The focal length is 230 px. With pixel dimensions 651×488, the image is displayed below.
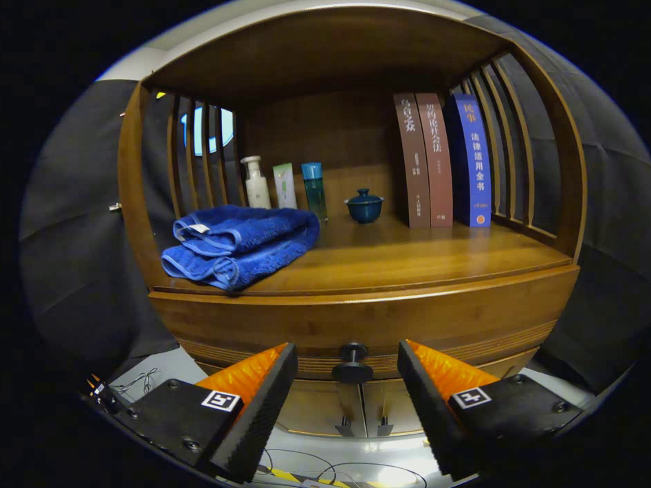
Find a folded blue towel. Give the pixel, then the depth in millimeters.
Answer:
(240, 245), 227 millimeters

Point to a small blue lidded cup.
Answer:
(364, 206)

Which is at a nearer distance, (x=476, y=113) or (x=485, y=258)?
(x=485, y=258)

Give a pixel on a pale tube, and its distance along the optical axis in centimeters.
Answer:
[284, 185], 42.6 centimeters

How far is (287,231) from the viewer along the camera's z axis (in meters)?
0.284

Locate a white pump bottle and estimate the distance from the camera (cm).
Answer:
[256, 183], 42.6 cm

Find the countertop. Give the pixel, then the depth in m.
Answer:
(425,262), 0.216 m

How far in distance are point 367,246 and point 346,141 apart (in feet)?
1.057

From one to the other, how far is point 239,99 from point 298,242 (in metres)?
0.429

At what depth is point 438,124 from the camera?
0.275 m

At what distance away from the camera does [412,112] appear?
10.90 inches

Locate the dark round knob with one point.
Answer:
[352,363]

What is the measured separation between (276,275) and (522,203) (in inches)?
14.35

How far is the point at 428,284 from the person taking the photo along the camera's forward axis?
0.573ft

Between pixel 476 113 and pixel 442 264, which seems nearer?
pixel 442 264

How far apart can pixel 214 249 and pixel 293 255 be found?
98mm

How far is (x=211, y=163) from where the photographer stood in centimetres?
38.6

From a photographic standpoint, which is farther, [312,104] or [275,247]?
[312,104]

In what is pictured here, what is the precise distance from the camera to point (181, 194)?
30.6 centimetres

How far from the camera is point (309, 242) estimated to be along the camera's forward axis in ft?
1.042

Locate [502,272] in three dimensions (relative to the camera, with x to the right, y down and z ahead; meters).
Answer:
(0.164, 0.029, 0.161)

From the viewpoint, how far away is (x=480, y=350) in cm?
17.2

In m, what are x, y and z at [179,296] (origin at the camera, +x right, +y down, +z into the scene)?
(-0.172, 0.066, 0.215)
